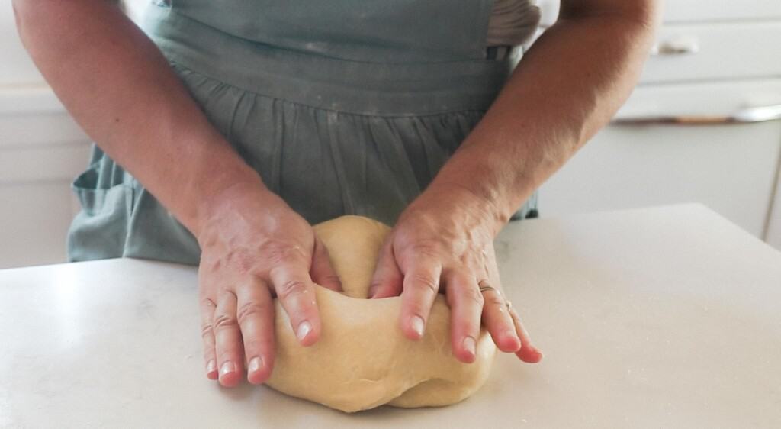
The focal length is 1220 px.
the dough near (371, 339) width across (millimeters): 180
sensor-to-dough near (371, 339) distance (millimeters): 1065
